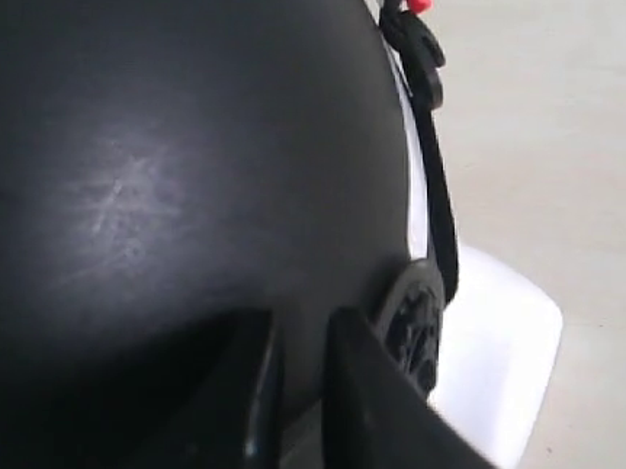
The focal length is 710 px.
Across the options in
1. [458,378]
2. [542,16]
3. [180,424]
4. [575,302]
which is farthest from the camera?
[542,16]

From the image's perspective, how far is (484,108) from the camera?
19.28 inches

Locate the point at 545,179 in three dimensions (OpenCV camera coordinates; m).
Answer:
(0.145, -0.035, 0.450)

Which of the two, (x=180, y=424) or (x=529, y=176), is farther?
(x=529, y=176)

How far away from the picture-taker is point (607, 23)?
45.9 cm

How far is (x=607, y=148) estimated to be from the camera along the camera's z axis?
0.43 meters

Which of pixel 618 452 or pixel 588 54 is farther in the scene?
pixel 588 54

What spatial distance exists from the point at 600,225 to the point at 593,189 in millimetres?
23

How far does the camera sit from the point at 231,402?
0.289ft

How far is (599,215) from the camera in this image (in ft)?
1.40

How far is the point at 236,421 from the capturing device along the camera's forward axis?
0.08 m

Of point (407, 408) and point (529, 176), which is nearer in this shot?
point (407, 408)

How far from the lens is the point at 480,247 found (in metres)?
0.46

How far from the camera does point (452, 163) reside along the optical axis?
1.605 ft

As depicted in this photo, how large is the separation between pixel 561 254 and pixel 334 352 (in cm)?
35.6

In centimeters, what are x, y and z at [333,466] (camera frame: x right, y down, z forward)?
(0.3, 3.4, 11.0)

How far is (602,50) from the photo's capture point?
45.6 cm

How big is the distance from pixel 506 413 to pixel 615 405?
0.238ft

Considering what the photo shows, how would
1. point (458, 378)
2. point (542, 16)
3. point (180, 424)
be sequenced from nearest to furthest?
point (180, 424)
point (458, 378)
point (542, 16)

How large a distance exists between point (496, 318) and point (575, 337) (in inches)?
2.93

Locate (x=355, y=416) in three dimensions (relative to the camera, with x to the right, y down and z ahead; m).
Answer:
(0.005, 0.022, 0.090)

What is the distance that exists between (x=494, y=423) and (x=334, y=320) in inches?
10.69
